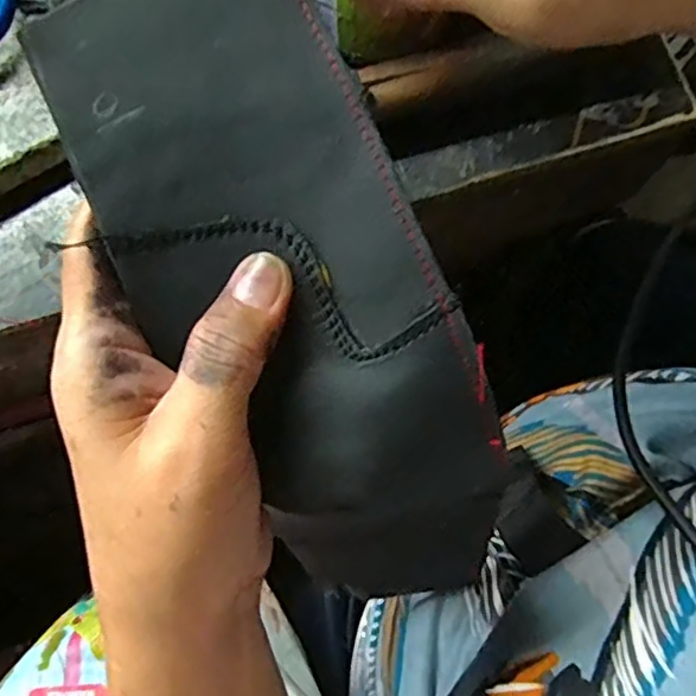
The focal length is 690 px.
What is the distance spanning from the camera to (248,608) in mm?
210

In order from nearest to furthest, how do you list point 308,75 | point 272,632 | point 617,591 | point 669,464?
point 308,75
point 617,591
point 669,464
point 272,632

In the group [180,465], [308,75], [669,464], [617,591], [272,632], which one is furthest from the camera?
[272,632]

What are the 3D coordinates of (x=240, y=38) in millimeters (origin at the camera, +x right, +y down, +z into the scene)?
(-30, -87, 190)

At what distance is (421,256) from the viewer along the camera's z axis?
0.190 meters

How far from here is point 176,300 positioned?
18.9 cm

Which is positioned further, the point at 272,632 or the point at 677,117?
the point at 272,632

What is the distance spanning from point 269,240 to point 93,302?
0.166 feet

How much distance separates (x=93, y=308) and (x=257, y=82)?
7.7 centimetres

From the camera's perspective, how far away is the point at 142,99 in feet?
0.601

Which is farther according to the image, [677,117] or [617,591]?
[677,117]

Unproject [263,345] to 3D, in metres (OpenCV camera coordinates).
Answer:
(-0.022, -0.001, 0.181)

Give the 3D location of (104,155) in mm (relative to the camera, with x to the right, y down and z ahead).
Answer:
(-65, -52, 181)

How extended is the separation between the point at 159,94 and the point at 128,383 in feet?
0.260

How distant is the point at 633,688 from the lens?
0.226 meters

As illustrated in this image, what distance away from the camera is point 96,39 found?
181 mm

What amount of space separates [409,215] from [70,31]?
0.339ft

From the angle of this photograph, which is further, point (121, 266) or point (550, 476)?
point (550, 476)

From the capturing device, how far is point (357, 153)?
7.48 inches

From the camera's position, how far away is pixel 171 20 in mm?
187

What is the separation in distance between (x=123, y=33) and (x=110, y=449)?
0.112 meters

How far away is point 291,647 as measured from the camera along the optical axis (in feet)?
1.412

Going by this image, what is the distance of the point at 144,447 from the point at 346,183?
0.294 feet
